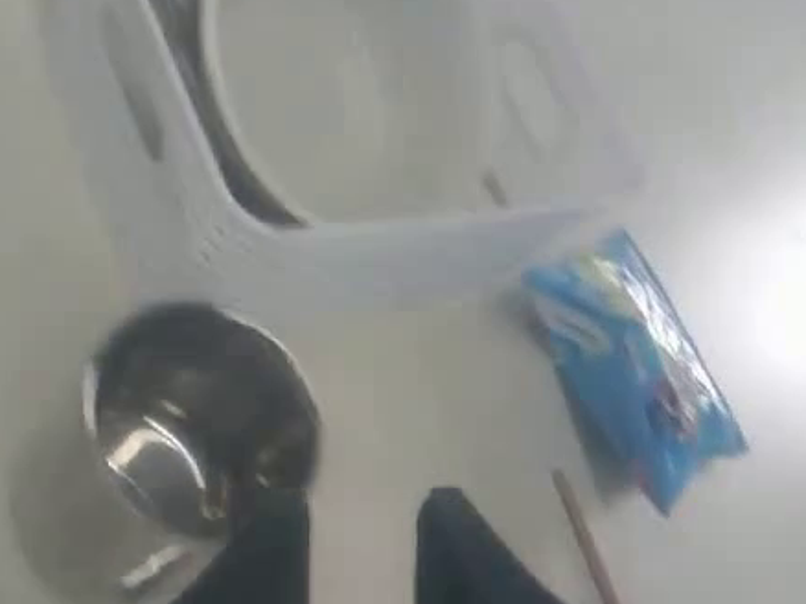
* **longest extent of the blue chip bag seen at (624,352):** 12 centimetres
* **the chopstick seen at (600,577) observed depth:** 41 centimetres
* **true distance the blue chip bag seen at (624,352) to the chopstick seen at (600,577):** 10 centimetres
